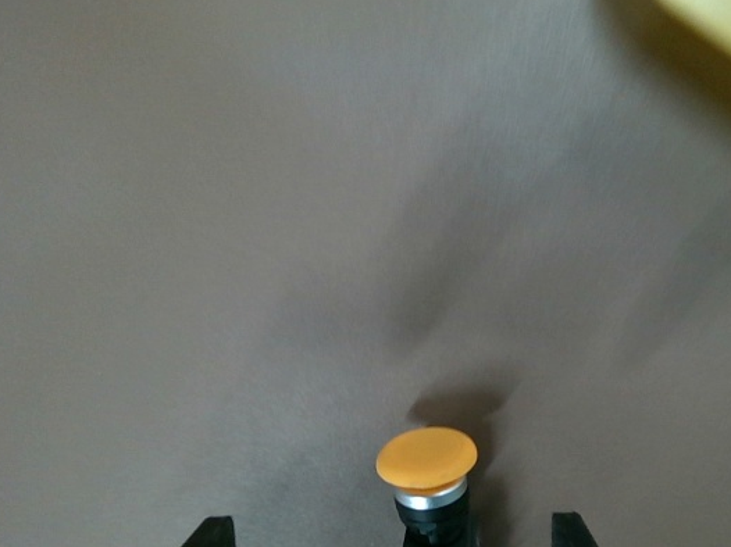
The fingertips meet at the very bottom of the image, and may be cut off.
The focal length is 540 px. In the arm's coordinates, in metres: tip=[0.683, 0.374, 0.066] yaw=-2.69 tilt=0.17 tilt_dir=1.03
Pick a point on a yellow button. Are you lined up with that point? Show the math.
Yellow button: pixel (424, 458)
Going straight down, the gripper lands at: (407, 487)
Offset right in the picture ≈ 0.004 m
Offset up in the picture ≈ 0.006 m
Picture right, in the arm's axes = (cos(yaw), sin(yaw)) = (cos(-2.69), sin(-2.69)) = (-0.900, -0.436)
Picture up, in the arm's axes = (-sin(yaw), cos(yaw)) = (0.436, -0.900)
Move = offset right * picture right + offset up * picture up = 0.004 * (-0.900, -0.436) + 0.006 * (0.436, -0.900) = (-0.001, -0.007) m
Goal = tip + move = (0.683, 0.374) + (-0.001, -0.007) = (0.682, 0.367) m
Distance to move = sqrt((-0.001)^2 + (-0.007)^2) = 0.007 m
Lined up (within 0.02 m)? 0.007 < 0.02, so yes
